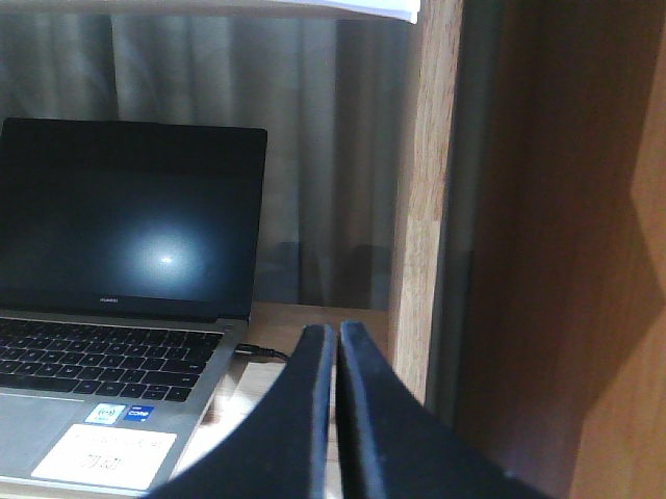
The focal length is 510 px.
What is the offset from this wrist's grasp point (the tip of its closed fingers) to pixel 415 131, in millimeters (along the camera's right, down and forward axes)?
(41, -81, 139)

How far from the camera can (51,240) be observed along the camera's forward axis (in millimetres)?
568

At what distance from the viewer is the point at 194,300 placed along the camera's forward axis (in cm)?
54.7

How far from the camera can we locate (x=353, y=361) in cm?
9.7

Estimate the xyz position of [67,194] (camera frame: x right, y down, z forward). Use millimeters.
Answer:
(-297, -42, 578)

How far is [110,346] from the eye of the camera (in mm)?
485

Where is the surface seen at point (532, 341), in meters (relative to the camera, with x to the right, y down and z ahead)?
(0.201, 0.111, 0.523)

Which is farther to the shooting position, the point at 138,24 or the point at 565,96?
the point at 138,24

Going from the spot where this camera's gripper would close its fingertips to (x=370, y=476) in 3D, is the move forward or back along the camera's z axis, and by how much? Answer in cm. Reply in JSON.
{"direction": "back", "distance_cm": 5.7}

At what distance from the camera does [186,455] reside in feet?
1.19

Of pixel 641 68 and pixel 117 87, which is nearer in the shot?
pixel 641 68

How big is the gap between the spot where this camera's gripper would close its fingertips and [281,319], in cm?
46.8

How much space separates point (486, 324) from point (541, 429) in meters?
0.21

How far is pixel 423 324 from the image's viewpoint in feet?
0.93

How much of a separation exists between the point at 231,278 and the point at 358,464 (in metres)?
0.49

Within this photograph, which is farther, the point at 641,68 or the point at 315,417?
the point at 641,68

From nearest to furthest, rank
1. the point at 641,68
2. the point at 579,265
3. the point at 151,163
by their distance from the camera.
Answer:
the point at 641,68
the point at 579,265
the point at 151,163

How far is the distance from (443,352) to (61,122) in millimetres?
591

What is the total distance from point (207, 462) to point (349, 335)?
0.05 m

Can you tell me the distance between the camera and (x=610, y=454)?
36.6 centimetres

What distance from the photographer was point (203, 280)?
55.2cm

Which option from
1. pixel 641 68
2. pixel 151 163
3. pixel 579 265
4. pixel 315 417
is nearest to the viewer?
pixel 315 417

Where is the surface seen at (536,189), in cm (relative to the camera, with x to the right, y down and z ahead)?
(20.9, -4.4, 53.3)

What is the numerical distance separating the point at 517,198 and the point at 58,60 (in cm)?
59.1

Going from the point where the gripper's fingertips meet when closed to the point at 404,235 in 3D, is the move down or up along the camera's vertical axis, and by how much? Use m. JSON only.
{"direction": "up", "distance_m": 0.028}

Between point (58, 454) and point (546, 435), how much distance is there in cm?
41.3

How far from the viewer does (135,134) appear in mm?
596
